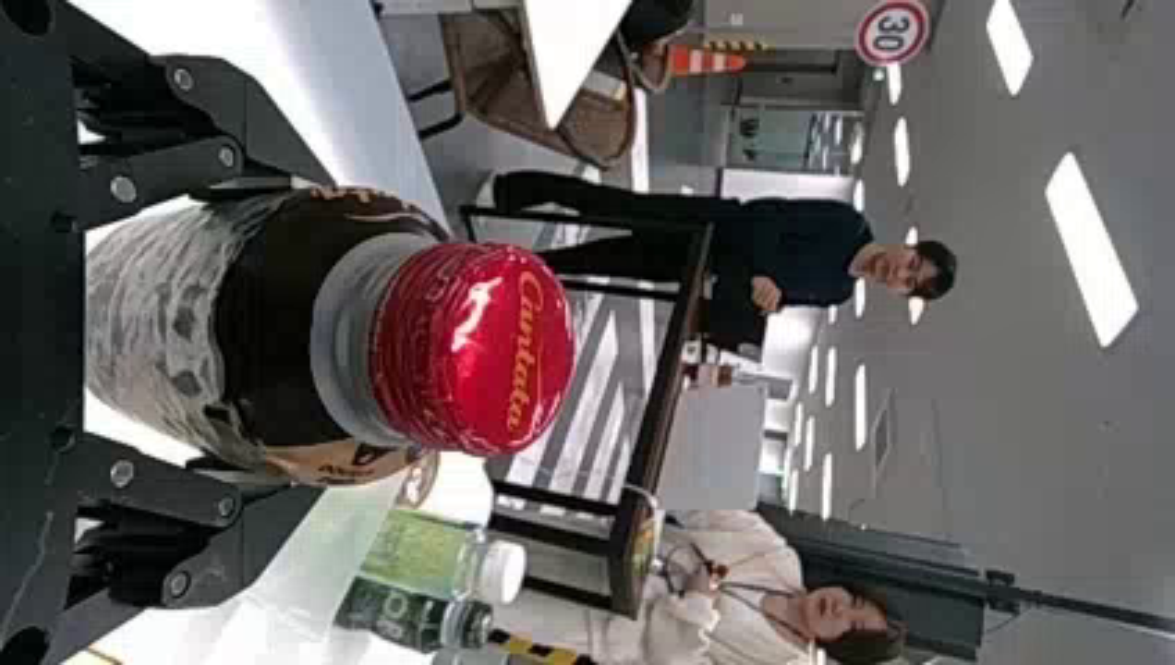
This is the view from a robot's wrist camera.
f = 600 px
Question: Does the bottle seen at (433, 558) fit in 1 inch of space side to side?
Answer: no

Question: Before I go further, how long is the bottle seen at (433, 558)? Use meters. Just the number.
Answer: 0.105

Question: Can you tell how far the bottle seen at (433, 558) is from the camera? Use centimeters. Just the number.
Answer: 40.8

